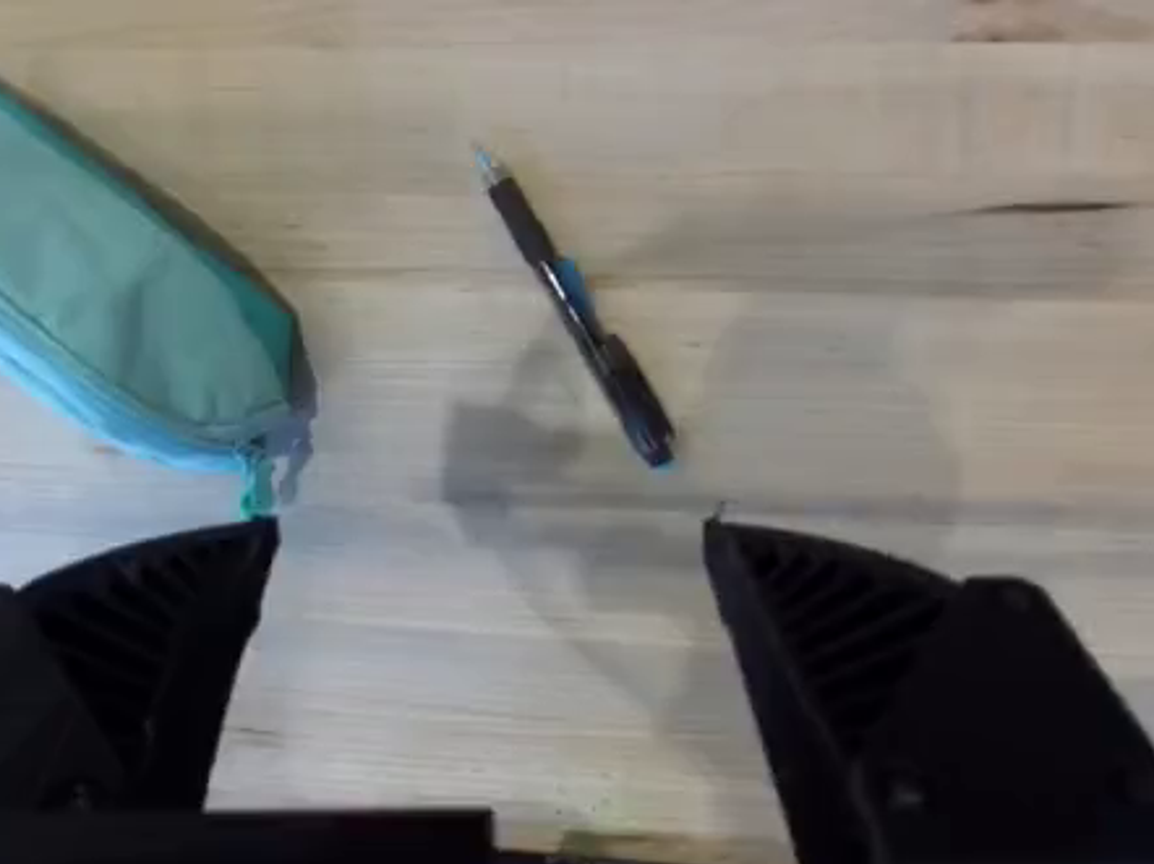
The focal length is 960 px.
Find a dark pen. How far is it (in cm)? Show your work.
Position in the image: (607, 353)
Edge pixels: (490, 154), (668, 461)
Apparent size = √((668 - 490)² + (461 - 154)²) = 355 px
Physical size ≈ 14.0 cm
Distance from the camera = focal length × physical size / apparent size = 960 × 14.0 / 355 = 37.9 cm
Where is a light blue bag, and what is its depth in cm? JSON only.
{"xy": [71, 283], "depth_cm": 32.4}
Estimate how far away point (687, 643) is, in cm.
39.8
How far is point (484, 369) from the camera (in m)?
0.391
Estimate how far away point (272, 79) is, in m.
0.384
